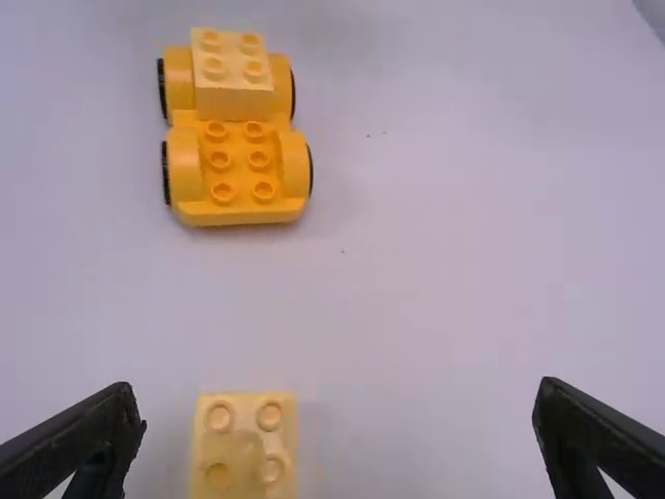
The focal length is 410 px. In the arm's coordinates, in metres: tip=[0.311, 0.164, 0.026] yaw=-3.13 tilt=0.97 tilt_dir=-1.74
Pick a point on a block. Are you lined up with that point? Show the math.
Block: pixel (245, 430)
Going straight down, the gripper lands at: (302, 424)
Gap right in the image ≈ -0.018 m
Gap up in the image ≈ -0.002 m
Image right, in the arm's axes = (cos(yaw), sin(yaw)) = (cos(-3.13), sin(-3.13)) = (-1.000, -0.012)
Image up, in the arm's axes = (-sin(yaw), cos(yaw)) = (0.012, -1.000)
Move = gap right × image right + gap up × image up = -0.018 × (-1.000, -0.012) + (-0.002) × (0.012, -1.000) = (0.018, 0.002) m
Target = tip + move = (0.311, 0.164) + (0.018, 0.002) = (0.329, 0.166) m
Distance to move = √(0.018² + 0.002²) = 0.018 m
Lined up (within 0.02 m)? 0.018 < 0.02, so yes
